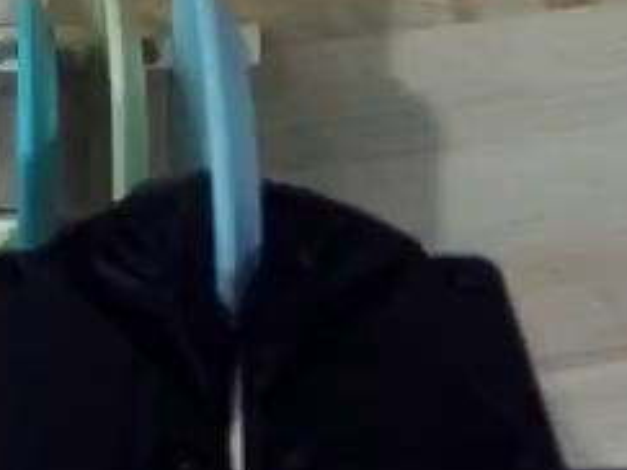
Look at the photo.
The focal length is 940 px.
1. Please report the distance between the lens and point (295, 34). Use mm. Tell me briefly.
Point (295, 34) lies at roughly 343 mm from the camera.
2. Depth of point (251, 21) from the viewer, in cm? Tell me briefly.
Relative to the camera, point (251, 21) sits at a depth of 34 cm.
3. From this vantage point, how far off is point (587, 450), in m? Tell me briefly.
The distance between the lens and point (587, 450) is 0.39 m.
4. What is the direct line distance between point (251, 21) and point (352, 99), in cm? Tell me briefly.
As the crow flies, point (251, 21) to point (352, 99) is 5 cm.
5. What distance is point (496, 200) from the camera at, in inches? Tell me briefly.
From the lens, point (496, 200) is about 14 in away.
